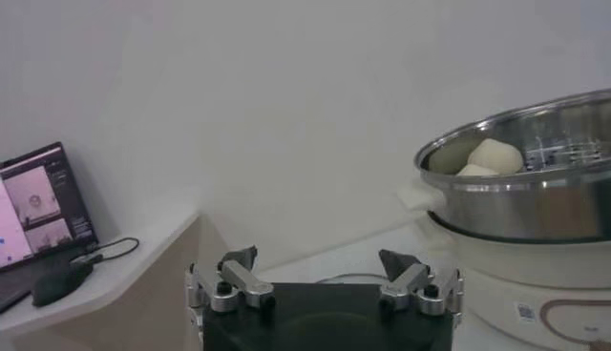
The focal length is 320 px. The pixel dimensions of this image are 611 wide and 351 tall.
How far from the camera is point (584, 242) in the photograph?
0.270 metres

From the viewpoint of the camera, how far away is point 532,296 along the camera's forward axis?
32.4 centimetres

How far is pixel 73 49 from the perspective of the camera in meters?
0.689

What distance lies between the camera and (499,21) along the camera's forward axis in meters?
0.608

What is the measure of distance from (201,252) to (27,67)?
0.578 metres

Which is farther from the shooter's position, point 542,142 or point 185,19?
point 185,19

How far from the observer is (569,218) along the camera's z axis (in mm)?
269

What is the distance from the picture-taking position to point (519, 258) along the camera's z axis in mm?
313

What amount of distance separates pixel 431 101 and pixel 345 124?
0.608 ft

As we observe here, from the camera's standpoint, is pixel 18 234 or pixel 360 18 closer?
pixel 360 18

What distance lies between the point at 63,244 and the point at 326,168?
64.6 cm

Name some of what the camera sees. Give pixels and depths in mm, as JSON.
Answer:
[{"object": "steamer", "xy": [535, 196], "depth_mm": 277}]

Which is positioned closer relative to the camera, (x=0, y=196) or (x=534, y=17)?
(x=534, y=17)

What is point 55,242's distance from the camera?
2.412 feet

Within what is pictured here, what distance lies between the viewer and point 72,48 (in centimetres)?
68.8

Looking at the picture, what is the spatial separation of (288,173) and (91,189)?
48.9 cm

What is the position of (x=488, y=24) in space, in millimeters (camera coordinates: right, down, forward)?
(357, -300, 611)

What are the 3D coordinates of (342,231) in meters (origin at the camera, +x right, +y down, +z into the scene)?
(0.083, 0.129, 0.743)
